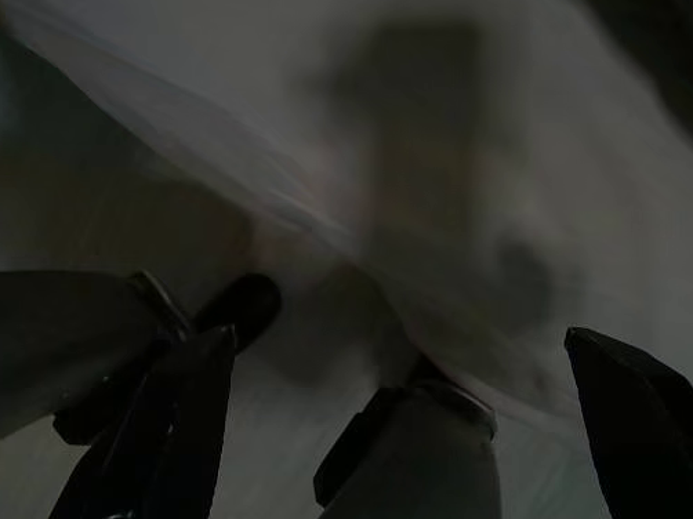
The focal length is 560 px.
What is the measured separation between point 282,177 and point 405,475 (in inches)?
4.82

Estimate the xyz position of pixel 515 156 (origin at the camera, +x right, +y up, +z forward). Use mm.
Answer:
(62, 38, 204)

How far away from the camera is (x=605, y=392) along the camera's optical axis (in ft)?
0.322

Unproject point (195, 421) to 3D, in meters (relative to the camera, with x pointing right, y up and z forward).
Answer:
(-0.023, -0.025, 0.085)

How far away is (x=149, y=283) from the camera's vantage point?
0.381 metres

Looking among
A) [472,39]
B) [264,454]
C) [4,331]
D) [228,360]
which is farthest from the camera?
[264,454]

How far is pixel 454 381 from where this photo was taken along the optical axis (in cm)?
28.0

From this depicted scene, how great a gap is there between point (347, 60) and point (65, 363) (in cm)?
19.8

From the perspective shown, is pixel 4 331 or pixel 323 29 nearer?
pixel 323 29

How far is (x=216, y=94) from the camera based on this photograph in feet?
0.694

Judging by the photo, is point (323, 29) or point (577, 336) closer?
point (577, 336)

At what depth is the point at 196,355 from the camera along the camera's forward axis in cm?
9.5

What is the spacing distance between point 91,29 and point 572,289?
21.0 cm

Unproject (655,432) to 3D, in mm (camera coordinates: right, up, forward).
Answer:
(46, -26, 81)

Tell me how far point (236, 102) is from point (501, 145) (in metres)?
0.100

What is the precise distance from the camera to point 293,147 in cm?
21.3

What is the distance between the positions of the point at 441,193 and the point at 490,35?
0.188ft

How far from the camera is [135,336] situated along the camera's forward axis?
0.329 metres

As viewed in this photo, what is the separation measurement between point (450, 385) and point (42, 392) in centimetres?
19.8

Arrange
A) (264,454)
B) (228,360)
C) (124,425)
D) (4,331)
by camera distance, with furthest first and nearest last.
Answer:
(264,454), (4,331), (228,360), (124,425)

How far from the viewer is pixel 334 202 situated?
218mm

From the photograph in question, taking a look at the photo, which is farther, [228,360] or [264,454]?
[264,454]

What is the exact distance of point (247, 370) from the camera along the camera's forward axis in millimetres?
670
